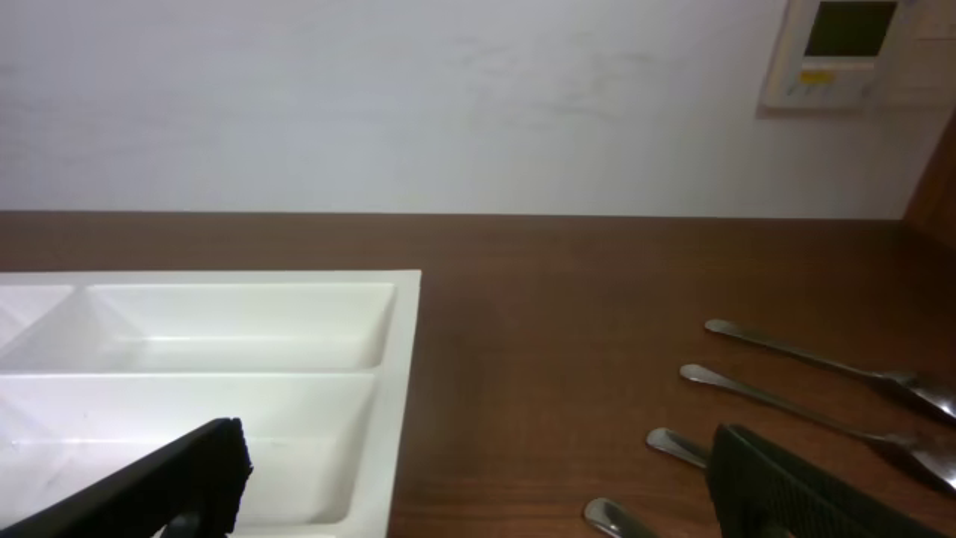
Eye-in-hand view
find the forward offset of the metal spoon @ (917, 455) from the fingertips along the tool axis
14.9 cm.

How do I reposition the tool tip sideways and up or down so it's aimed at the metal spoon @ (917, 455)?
Right: 26.9 cm, then down: 15.4 cm.

